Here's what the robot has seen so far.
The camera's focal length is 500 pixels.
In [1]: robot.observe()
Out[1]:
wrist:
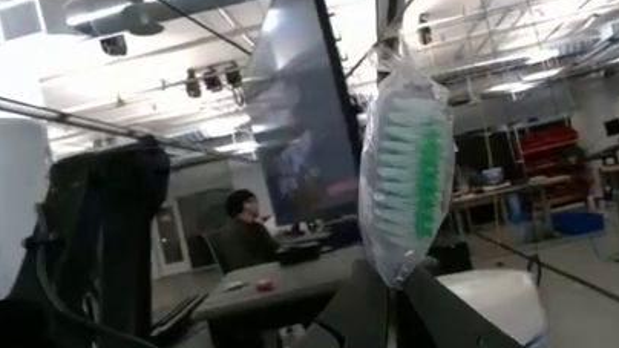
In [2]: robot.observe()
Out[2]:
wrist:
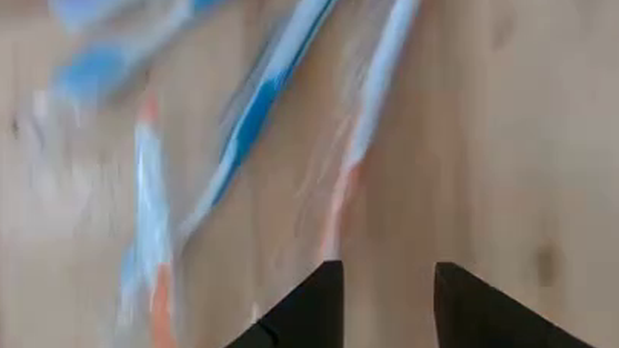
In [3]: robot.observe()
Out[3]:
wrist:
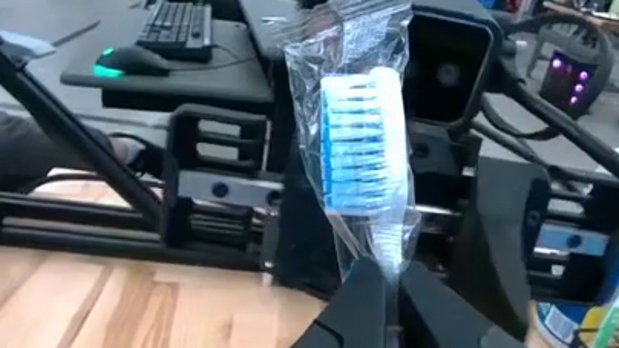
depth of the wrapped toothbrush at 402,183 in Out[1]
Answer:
around 0.3 ft
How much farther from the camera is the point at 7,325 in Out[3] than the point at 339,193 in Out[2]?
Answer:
0.9 ft
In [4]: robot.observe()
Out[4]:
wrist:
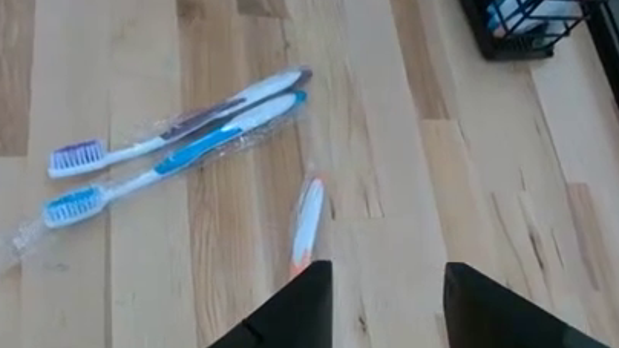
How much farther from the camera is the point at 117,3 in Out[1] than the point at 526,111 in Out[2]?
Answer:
11.3 ft
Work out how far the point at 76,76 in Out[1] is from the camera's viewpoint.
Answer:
around 15.5 ft
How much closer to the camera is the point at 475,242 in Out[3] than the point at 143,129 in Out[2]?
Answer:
0.2 ft
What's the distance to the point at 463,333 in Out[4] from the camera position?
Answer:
around 0.3 ft
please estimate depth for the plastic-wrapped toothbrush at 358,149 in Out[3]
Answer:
around 0.3 ft
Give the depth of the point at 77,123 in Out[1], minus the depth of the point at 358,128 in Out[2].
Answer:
15.0 ft
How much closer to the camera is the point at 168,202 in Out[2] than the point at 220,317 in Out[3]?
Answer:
1.0 ft
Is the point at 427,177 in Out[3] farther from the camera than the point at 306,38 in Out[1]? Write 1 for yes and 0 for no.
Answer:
0
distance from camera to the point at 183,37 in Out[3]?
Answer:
around 3.4 ft
